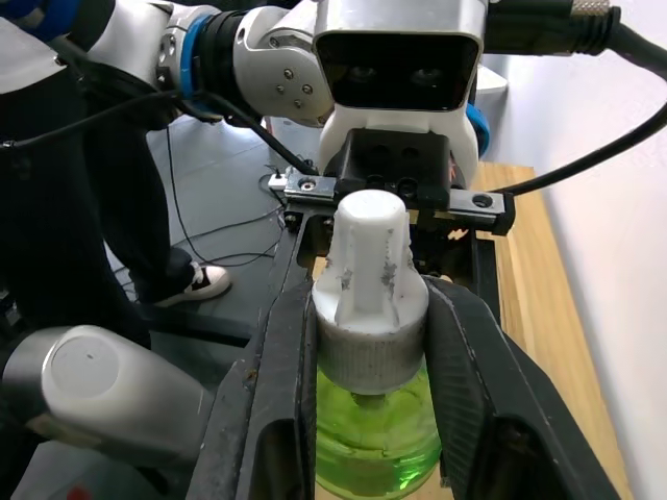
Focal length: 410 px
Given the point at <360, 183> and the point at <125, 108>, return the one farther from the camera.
point at <125, 108>
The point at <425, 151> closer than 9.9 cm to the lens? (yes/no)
no
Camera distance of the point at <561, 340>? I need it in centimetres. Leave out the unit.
38.1
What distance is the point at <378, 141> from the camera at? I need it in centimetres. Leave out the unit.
14.5
